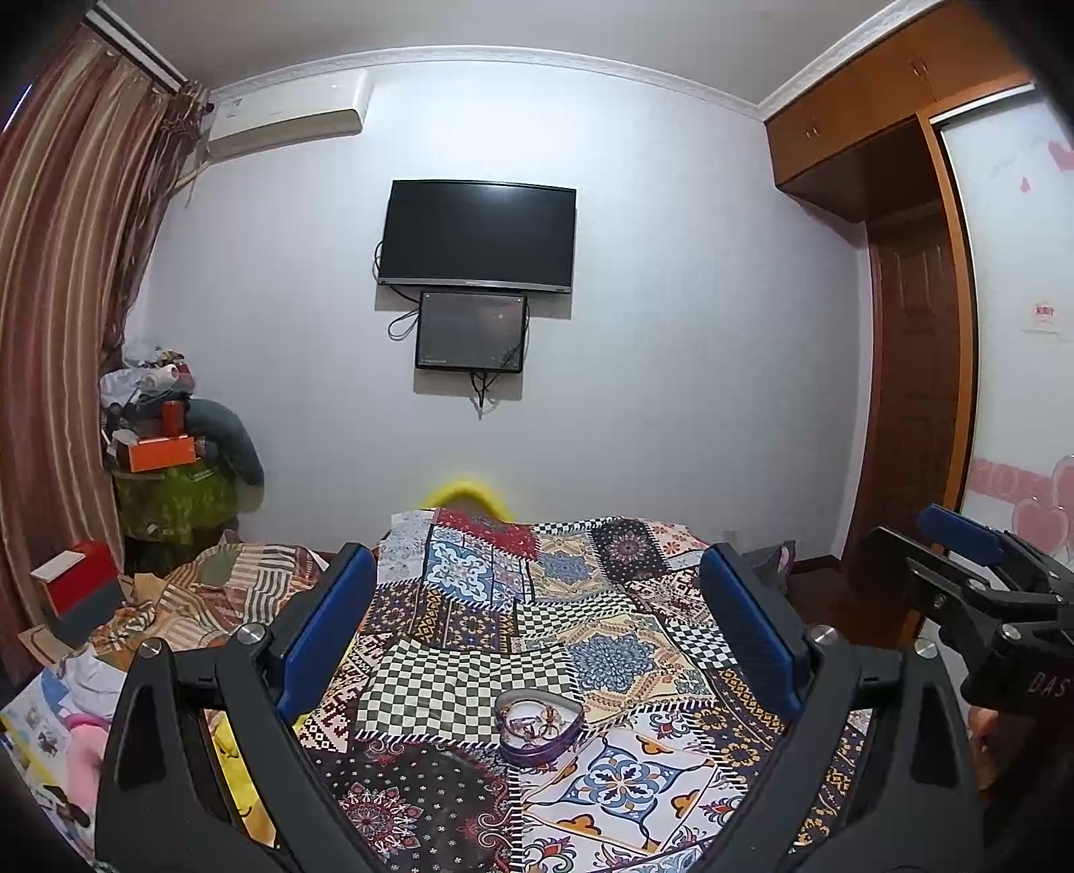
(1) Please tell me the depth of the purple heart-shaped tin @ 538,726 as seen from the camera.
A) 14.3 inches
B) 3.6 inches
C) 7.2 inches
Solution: A
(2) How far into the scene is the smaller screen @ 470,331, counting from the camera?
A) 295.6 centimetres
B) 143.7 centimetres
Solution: B
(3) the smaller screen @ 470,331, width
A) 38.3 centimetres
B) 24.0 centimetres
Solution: A
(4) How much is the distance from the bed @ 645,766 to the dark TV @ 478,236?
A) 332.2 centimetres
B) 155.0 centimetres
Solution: B
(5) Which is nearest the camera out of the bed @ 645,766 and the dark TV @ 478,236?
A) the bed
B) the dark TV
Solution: A
